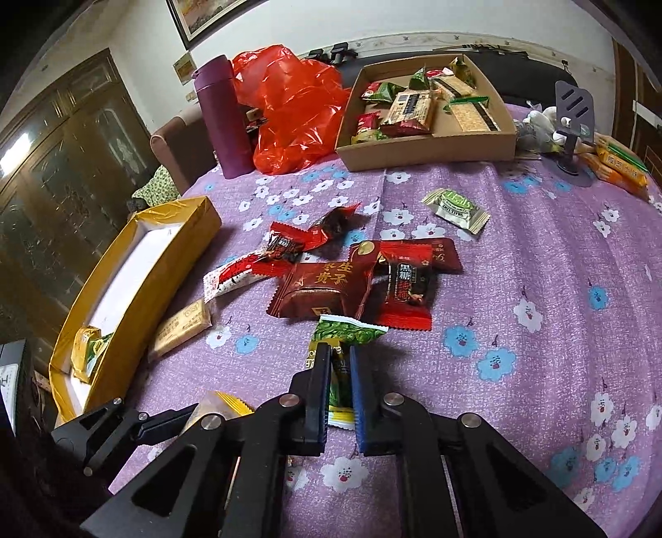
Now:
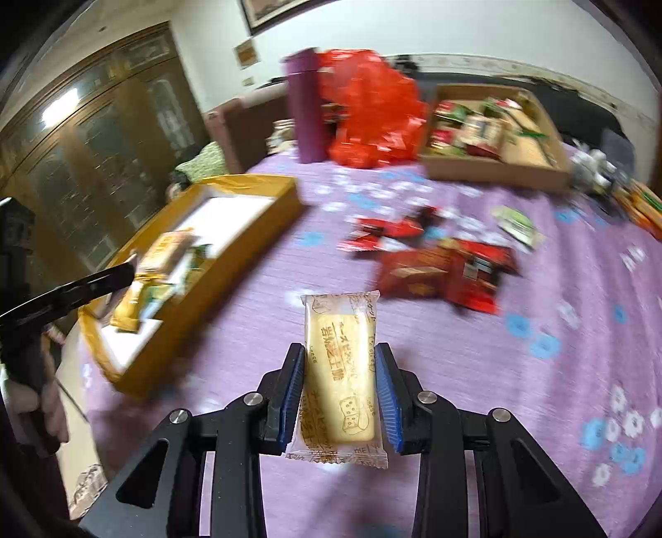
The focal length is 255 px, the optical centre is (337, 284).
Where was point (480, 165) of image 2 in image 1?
[405, 145]
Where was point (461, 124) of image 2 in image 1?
[390, 104]
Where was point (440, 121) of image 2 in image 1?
[368, 105]
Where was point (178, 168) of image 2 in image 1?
[135, 195]
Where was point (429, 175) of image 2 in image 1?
[351, 167]
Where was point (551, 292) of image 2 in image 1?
[502, 289]
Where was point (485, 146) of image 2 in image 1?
[411, 123]
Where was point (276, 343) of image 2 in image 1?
[197, 388]
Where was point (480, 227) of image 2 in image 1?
[410, 219]
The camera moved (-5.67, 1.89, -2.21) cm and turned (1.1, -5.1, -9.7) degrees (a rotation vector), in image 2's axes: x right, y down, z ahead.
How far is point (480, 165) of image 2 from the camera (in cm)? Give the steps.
Same point in image 1: (405, 145)
Lens distortion: too large to triangulate
Estimated depth ≈ 24.3 cm
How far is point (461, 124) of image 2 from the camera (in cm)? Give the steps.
Same point in image 1: (390, 104)
Lens distortion: too large to triangulate
Estimated depth ≈ 32.4 cm
